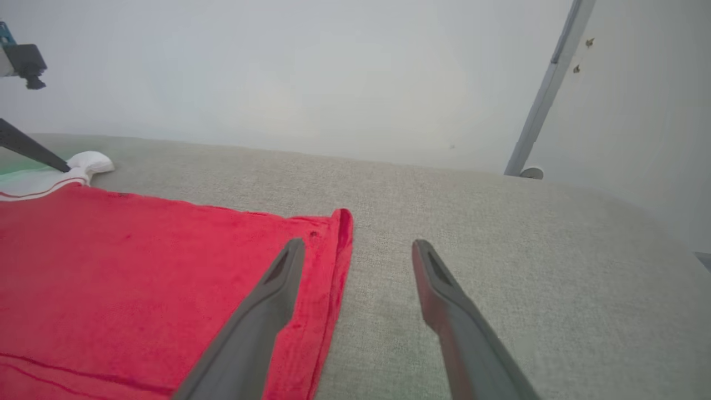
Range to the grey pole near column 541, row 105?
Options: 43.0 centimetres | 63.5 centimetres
43.0 centimetres

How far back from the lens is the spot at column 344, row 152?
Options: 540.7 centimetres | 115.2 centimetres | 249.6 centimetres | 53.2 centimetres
53.2 centimetres

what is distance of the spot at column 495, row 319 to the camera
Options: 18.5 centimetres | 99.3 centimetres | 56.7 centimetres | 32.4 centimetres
18.5 centimetres

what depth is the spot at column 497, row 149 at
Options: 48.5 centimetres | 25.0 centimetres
48.5 centimetres

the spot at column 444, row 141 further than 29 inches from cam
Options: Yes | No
No

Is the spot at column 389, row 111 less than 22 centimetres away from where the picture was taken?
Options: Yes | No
No

